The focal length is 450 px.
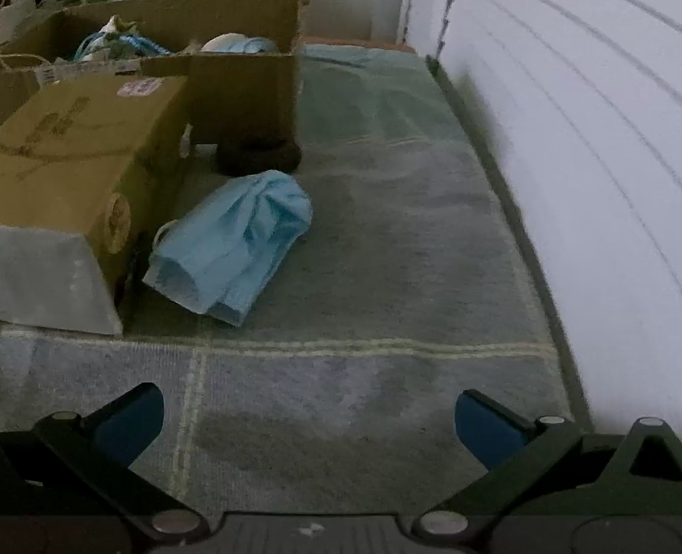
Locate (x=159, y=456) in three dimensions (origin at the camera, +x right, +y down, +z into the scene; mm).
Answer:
(-61, 61, 137)

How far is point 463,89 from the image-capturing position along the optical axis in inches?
14.41

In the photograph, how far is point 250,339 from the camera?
0.174 metres

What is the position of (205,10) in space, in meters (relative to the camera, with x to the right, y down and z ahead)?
(-0.105, -0.216, 0.308)

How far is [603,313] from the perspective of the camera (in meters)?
0.174

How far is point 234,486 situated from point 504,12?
33.1cm

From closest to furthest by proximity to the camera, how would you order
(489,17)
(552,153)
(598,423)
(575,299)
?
(598,423), (575,299), (552,153), (489,17)

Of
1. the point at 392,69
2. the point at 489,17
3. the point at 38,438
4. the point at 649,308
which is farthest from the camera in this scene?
the point at 392,69

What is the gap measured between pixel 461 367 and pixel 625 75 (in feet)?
0.478

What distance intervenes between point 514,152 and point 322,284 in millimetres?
166

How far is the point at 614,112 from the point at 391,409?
0.521ft

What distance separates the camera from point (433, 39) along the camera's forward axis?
445mm

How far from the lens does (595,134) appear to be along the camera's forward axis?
182mm

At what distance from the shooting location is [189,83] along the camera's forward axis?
21.6 cm

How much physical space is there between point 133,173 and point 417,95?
9.78 inches

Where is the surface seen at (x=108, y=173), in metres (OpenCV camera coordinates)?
(-0.085, -0.039, 0.149)

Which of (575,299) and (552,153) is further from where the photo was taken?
(552,153)

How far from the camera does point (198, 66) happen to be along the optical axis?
0.222 metres

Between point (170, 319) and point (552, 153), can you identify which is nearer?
point (170, 319)

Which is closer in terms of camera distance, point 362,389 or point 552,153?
point 362,389

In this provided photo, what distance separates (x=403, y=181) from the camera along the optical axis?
0.248 m

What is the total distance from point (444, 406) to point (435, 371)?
0.61 inches

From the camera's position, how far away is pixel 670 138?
0.130m
